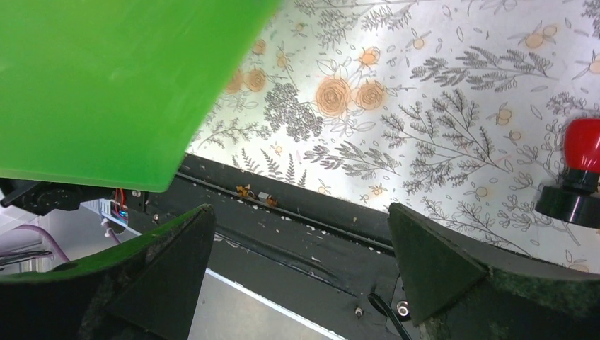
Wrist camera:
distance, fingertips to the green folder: 0.18 m
